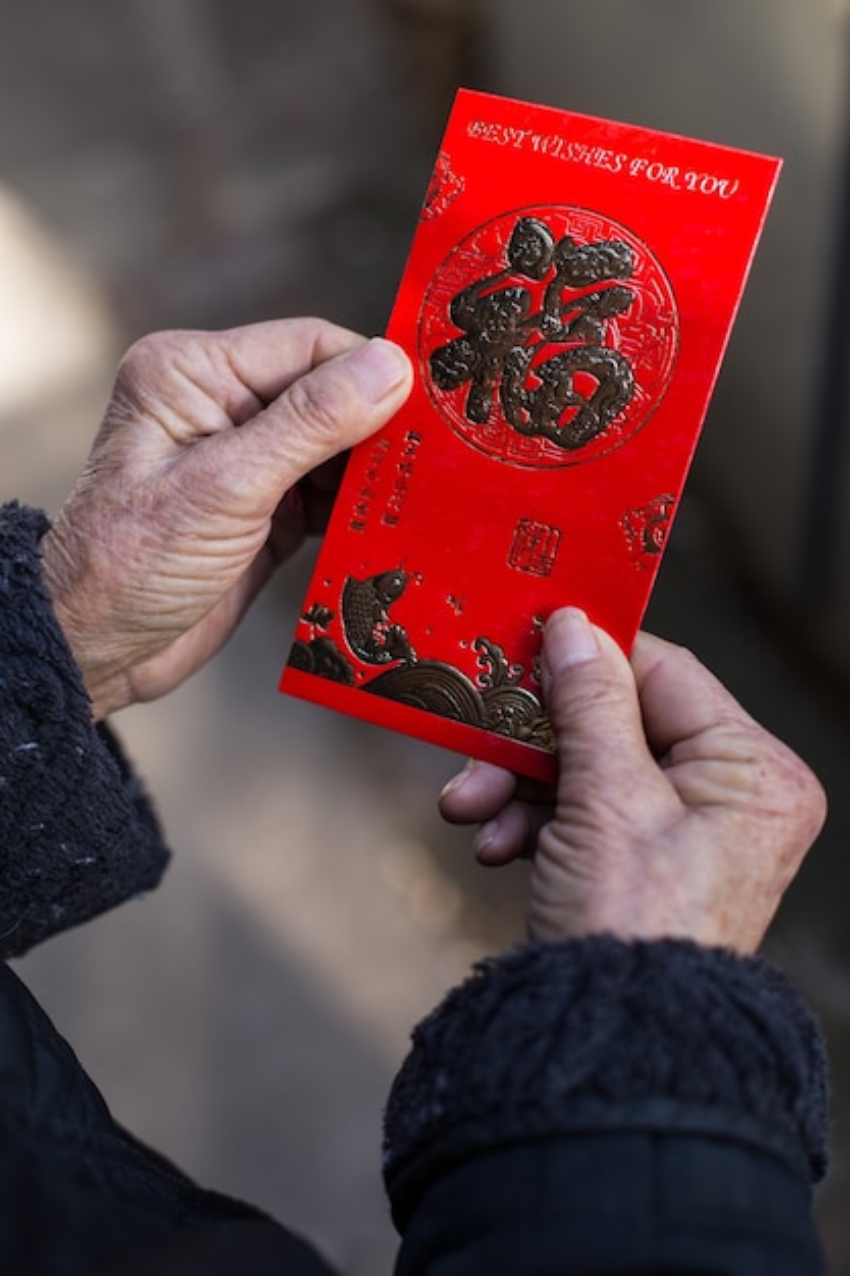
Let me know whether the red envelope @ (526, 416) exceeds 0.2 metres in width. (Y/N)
N.
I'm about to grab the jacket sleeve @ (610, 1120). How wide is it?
About 10.0 centimetres, judging by the image.
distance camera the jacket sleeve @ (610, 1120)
Close to 40.3 centimetres.
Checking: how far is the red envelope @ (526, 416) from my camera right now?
Around 52.3 centimetres.
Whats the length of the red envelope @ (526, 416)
I make the red envelope @ (526, 416) about 18.7 centimetres.
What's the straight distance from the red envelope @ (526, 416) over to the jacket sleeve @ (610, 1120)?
It's about 20.9 centimetres.
